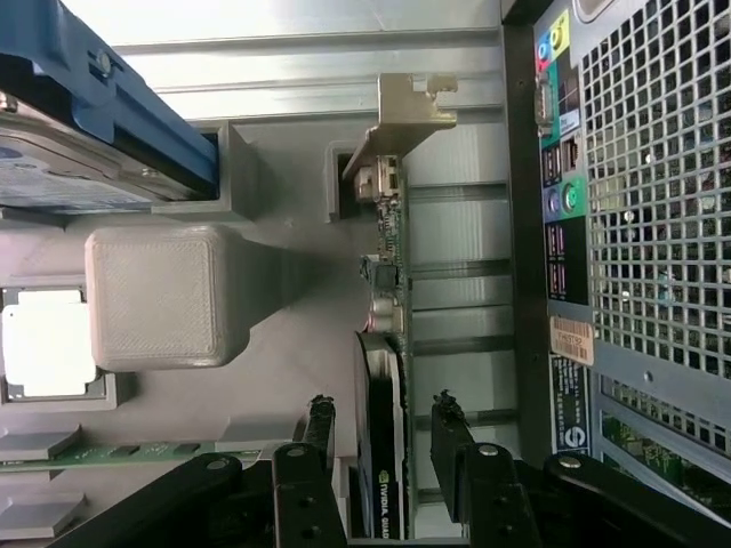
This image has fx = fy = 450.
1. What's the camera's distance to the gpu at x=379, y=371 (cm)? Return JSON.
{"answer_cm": 15.4}
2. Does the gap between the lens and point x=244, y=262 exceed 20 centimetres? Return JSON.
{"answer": false}
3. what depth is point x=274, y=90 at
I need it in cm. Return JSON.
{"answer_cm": 22.8}
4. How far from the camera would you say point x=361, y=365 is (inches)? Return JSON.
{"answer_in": 6.5}
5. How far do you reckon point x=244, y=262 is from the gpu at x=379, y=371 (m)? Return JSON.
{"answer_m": 0.072}
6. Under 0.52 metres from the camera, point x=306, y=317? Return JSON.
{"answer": true}
